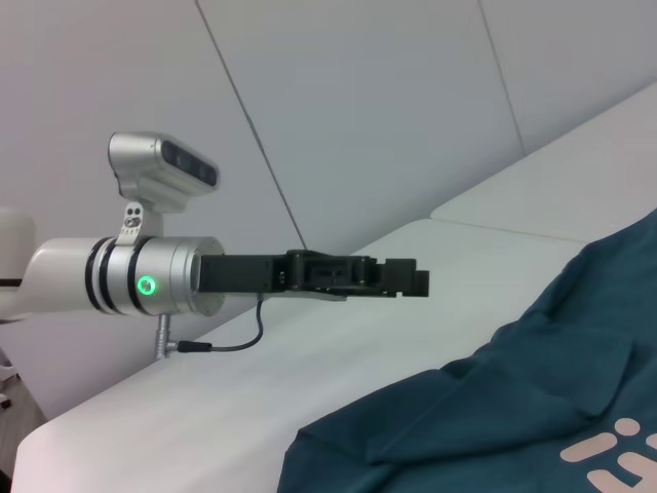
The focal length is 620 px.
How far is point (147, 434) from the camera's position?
61.8cm

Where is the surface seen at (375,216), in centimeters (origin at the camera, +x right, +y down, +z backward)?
(6.2, -5.0, -93.0)

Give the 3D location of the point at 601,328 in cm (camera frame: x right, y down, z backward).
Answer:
(19.7, 5.8, -46.4)

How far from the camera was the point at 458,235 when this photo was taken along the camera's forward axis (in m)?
0.768

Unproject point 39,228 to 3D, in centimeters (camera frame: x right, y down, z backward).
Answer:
(-35.4, -2.6, -75.5)

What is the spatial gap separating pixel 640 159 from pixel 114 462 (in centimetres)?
66.9

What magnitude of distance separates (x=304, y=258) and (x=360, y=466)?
0.144m

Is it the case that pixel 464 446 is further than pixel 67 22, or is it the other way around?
pixel 67 22

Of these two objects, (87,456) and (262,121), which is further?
(262,121)

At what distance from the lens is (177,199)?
0.446 metres

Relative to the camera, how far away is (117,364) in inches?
32.84

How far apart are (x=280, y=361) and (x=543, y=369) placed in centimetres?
29.7

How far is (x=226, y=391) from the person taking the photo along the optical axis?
2.089 ft

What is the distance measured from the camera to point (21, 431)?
227.7 centimetres

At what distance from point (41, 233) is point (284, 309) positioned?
30.7cm

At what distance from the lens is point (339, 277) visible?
0.388 m

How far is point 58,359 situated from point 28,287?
1.459ft

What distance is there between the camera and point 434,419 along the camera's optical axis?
0.415 m

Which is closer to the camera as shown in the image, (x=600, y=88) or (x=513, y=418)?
(x=513, y=418)

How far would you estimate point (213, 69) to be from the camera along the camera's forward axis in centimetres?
79.4

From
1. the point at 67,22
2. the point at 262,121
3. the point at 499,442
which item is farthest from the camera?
the point at 262,121

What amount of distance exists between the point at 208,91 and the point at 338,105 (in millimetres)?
180

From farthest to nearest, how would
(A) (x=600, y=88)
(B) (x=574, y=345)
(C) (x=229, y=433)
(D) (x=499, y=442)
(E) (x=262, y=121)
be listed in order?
(A) (x=600, y=88) > (E) (x=262, y=121) > (C) (x=229, y=433) > (B) (x=574, y=345) > (D) (x=499, y=442)
